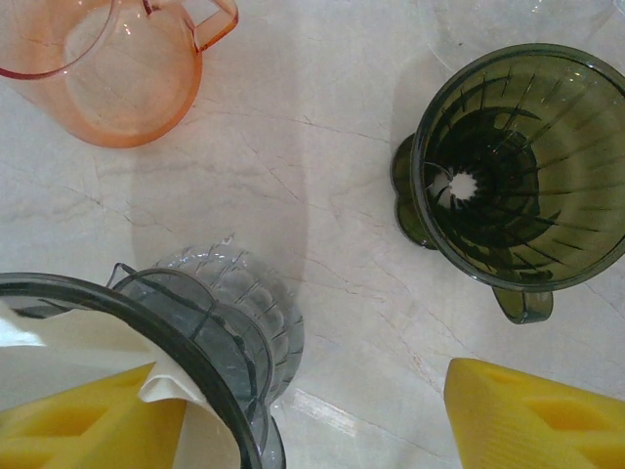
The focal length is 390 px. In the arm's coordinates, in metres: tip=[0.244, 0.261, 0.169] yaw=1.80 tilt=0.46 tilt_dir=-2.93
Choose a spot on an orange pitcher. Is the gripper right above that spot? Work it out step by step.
Orange pitcher: at (111, 67)
Going straight down, the gripper lands at: (310, 290)
Offset right in the picture ≈ -0.125 m
Offset up in the picture ≈ 0.145 m
Picture right, in the arm's axes = (cos(yaw), sin(yaw)) = (cos(1.80), sin(1.80)) = (-0.227, 0.974)
Picture up, in the arm's axes = (-sin(yaw), cos(yaw)) = (-0.974, -0.227)
Move = offset right × picture right + offset up × picture up = -0.125 × (-0.227, 0.974) + 0.145 × (-0.974, -0.227) = (-0.113, -0.155) m
Target = tip + move = (0.244, 0.261) + (-0.113, -0.155) = (0.131, 0.106) m
Distance to move = √((-0.113)² + (-0.155)²) = 0.192 m
Lined up (within 0.02 m)? 0.192 ≥ 0.02, so no
